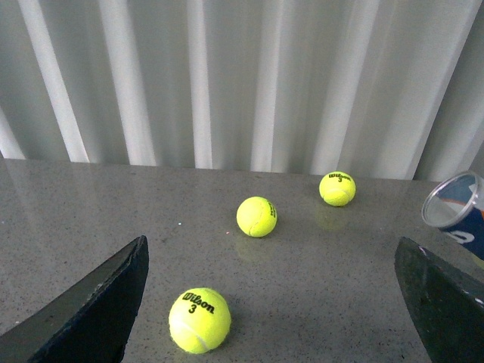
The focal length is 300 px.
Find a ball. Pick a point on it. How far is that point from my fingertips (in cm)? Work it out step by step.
Where the fingertips would meet: at (268, 249), depth ≈ 10.2 cm
Ball: at (199, 319), depth ≈ 30.7 cm
Ahead = object depth - fingertip depth = 30.7 - 10.2 = 20.5 cm
Right of the fingertips ≈ -5.2 cm
Down from the fingertips ≈ 11.5 cm
Straight-line distance = √(ahead² + right² + down²) = √(20.5² + (-5.2)² + 11.5²) = 24.1 cm
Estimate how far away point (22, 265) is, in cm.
42.6
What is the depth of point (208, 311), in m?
0.314
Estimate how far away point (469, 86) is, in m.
0.596
